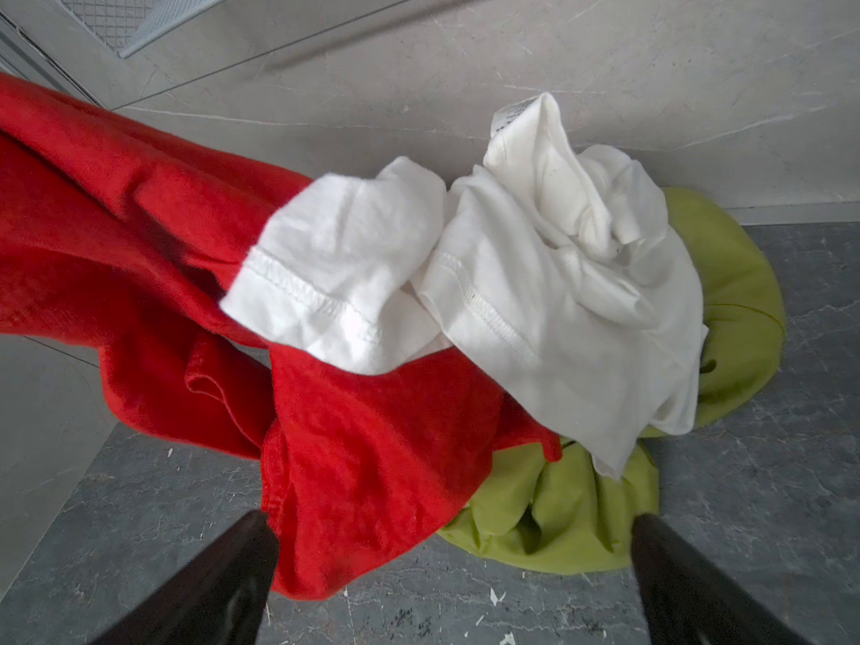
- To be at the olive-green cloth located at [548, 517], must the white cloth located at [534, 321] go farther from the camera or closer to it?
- farther
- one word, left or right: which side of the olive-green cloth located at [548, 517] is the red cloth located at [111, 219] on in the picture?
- left
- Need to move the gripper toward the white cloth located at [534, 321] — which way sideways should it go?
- right
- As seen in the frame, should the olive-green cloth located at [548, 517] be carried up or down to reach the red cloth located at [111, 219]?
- up
